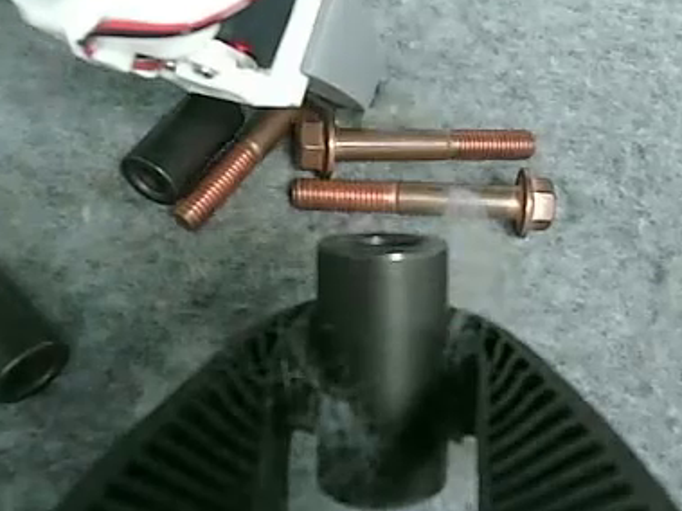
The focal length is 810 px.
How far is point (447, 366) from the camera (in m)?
0.117
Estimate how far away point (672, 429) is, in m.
0.210
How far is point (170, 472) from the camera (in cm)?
8.8
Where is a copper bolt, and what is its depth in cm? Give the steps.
Location: (324, 144)
Endpoints: (299, 145), (535, 145)
Size in the image = 535 - 299 = 236 px
True size: about 7.4 cm
Depth = focal length * true size / size in the image = 810 * 7.4 / 236 = 25.4 cm
